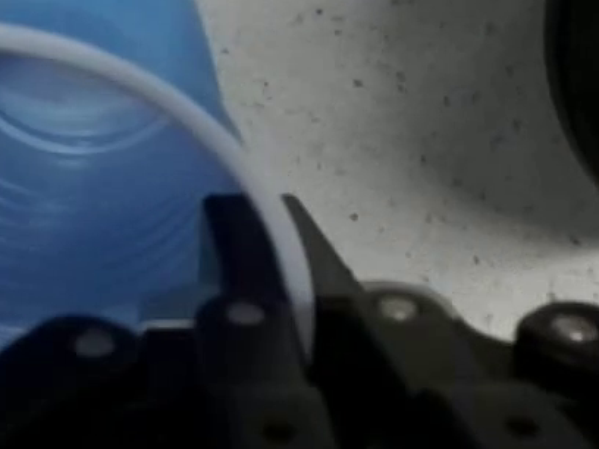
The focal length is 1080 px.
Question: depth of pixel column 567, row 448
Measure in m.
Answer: Estimated at 0.103 metres.

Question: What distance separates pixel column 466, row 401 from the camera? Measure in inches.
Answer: Somewhere near 4.2 inches.

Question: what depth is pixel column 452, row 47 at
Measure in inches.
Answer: Its depth is about 11.4 inches.

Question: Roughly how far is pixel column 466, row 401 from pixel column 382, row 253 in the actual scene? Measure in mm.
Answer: Close to 211 millimetres.

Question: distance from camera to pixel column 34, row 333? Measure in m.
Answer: Approximately 0.120 metres.

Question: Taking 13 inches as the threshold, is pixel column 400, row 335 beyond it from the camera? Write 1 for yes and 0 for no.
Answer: 0

